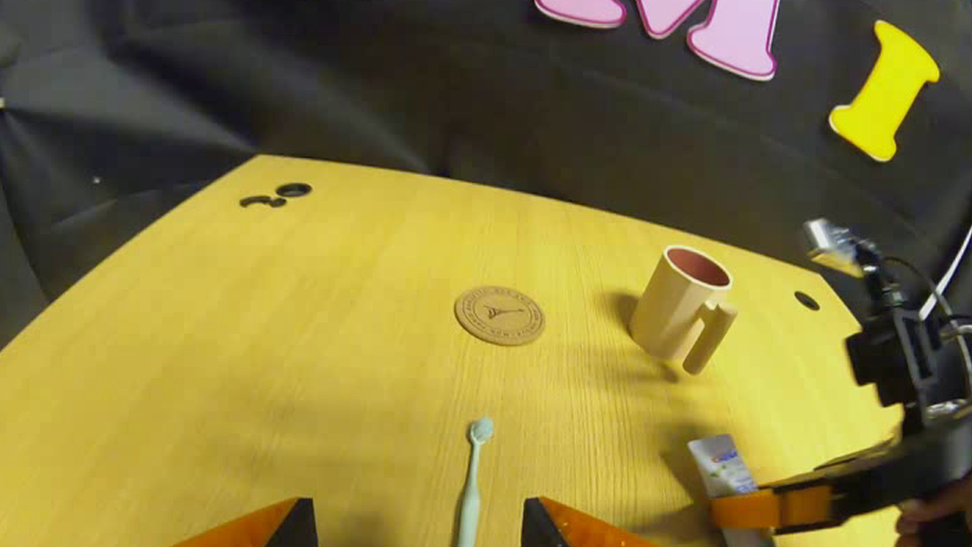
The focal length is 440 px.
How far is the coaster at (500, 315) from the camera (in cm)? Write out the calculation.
Real size ≈ 9.3 cm
Edges: (453, 306), (544, 324)
Size in pixels = √((544 - 453)² + (324 - 306)²) = 93 px
Distance = focal length × real size / size in pixels = 440 × 9.3 / 93 = 44.0 cm
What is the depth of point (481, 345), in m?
0.396
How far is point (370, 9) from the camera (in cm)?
46.4
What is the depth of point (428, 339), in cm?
39.3
